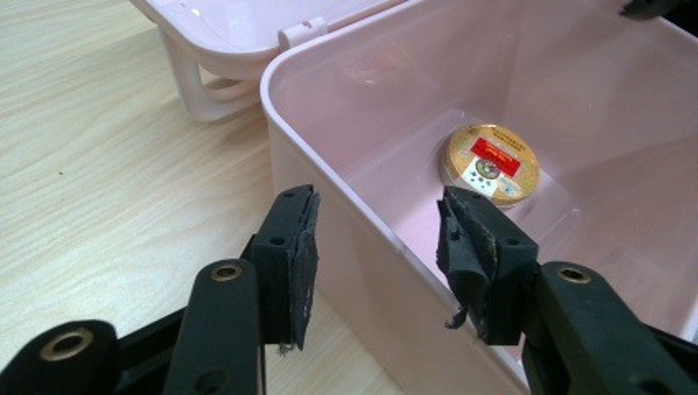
Question: What depth would a depth sensor at the camera report for the tin at pixel (493, 160)? [meters] Roughly is fine.
Answer: 0.26 m

Question: What's the range from the camera to the surface at (153, 160)? [meters] Roughly is fine.
Answer: 0.25 m

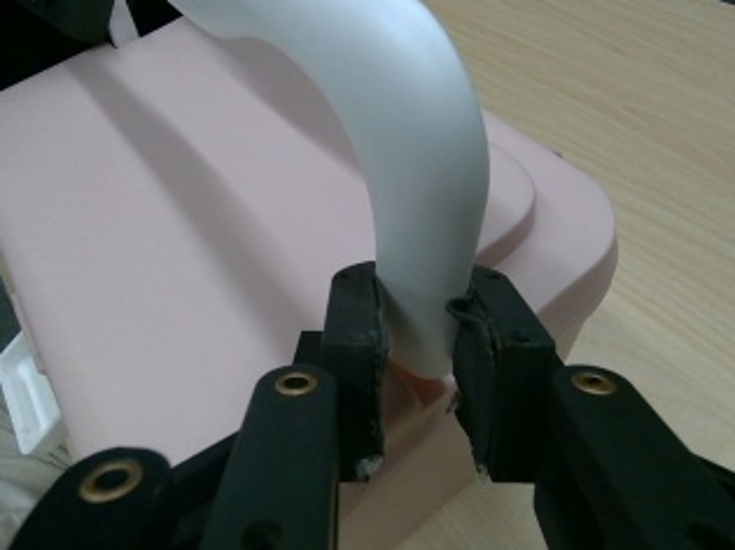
Question: What depth would a depth sensor at the camera report for the lid at pixel (171, 227)? [meters] Roughly is fine.
Answer: 0.15 m

Question: What's the range from the camera to the handle at pixel (421, 168)? [meters] Roughly is fine.
Answer: 0.08 m

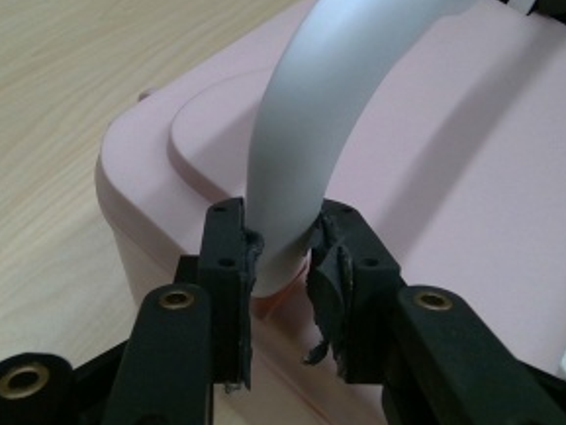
Question: What depth would a depth sensor at the camera report for the pink lid at pixel (465, 175)? [meters] Roughly is fine.
Answer: 0.16 m

Question: What's the range from the camera to the surface at (198, 308)? [meters] Roughly is fine.
Answer: 0.07 m

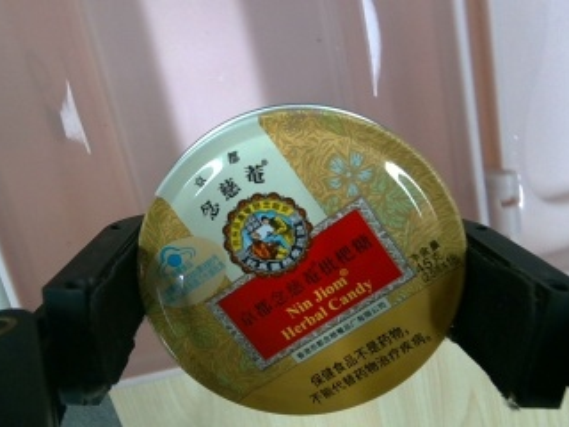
Question: What depth would a depth sensor at the camera report for the tin at pixel (299, 258)? [meters] Roughly is fine.
Answer: 0.07 m

Question: What's the range from the camera to the surface at (381, 20)? [meters] Roughly is fine.
Answer: 0.23 m

